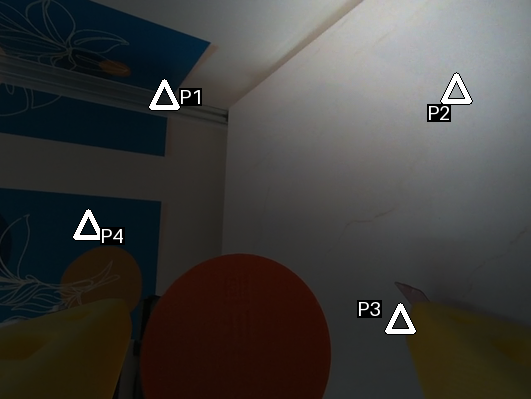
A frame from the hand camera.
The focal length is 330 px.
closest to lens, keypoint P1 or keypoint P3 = Keypoint P3
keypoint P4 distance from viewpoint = 0.687 meters
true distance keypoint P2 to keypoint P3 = 0.233 meters
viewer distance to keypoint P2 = 0.305 meters
